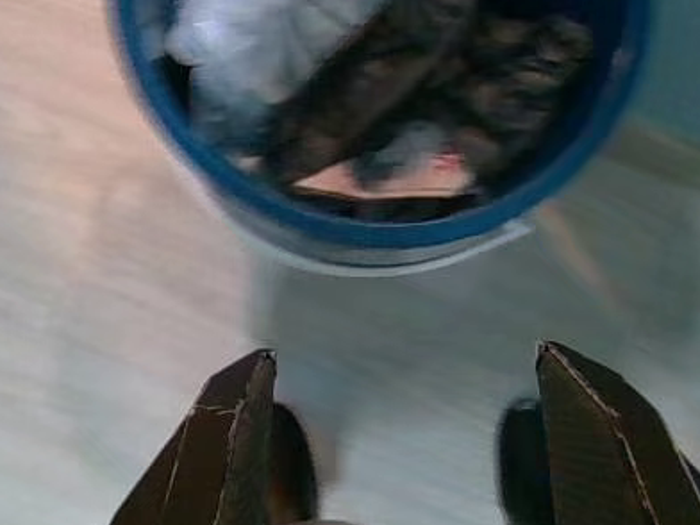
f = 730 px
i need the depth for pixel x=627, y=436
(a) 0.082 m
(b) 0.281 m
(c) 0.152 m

a

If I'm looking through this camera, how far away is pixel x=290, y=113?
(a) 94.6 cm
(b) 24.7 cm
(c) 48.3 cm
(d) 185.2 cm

c

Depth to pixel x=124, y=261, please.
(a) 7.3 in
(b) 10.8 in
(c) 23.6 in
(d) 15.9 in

c

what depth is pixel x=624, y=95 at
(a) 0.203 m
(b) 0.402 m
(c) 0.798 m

b

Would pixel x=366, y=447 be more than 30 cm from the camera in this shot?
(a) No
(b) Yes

b

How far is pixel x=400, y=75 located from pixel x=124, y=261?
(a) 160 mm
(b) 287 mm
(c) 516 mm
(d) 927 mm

b

